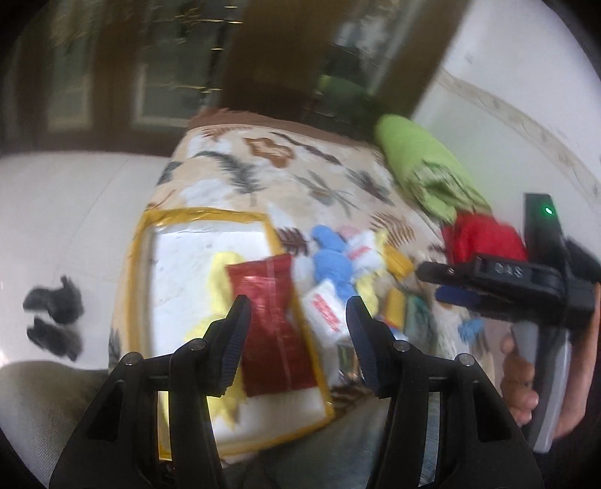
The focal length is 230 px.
Query: What's the range from the camera to the spot at pixel 118,249?
Result: 66.0 cm.
Query: Find the distance between the spot at pixel 305,398 and the camera.
Result: 22.1 cm.
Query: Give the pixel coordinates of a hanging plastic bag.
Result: I don't see the hanging plastic bag anywhere in the frame.
Query: Guess how far the glossy red foil pouch at 276,331 is from the lens.
Result: 23.6 cm.
Query: Point to the yellow-edged tray, then give the depth in cm.
Result: 148,271, 25.2 cm
